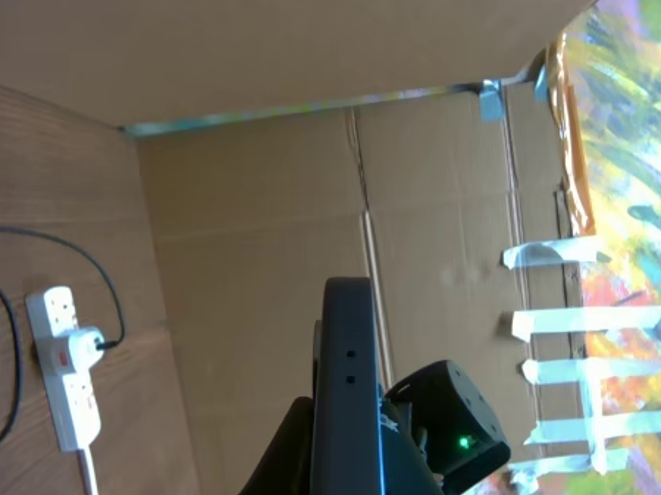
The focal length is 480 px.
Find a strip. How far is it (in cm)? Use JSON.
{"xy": [597, 318], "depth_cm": 99.3}
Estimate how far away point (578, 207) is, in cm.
95.0
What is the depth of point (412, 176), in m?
0.954
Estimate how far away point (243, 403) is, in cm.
100.2
